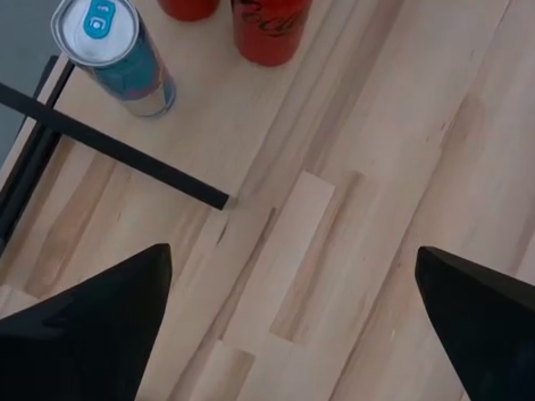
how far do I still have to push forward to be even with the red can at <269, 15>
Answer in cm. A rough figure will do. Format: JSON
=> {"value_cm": 20}
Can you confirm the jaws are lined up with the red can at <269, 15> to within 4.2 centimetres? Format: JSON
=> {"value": false}
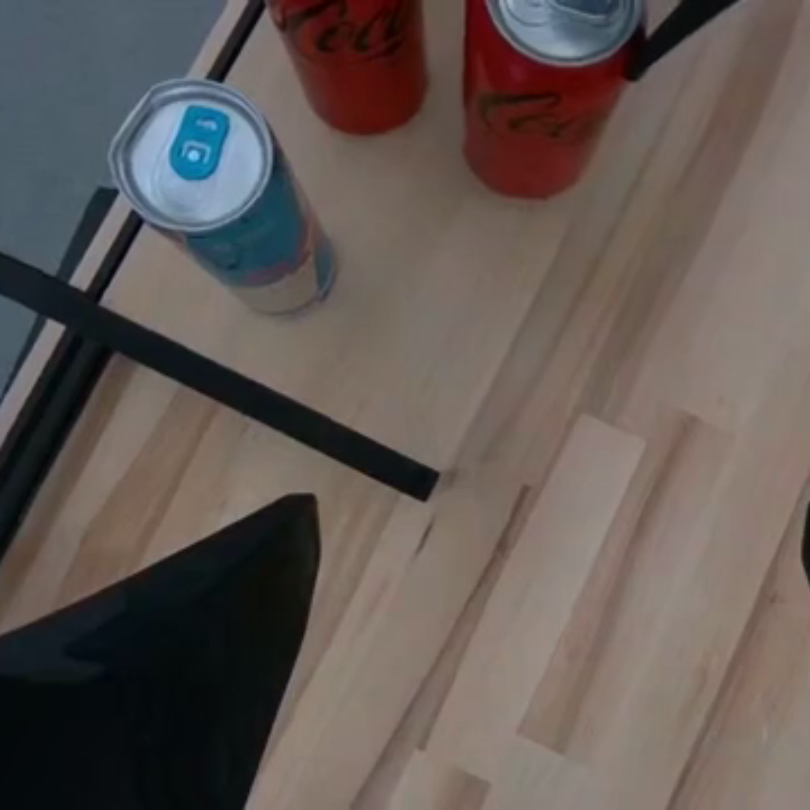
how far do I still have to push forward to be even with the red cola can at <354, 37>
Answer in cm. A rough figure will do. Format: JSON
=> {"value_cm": 23}
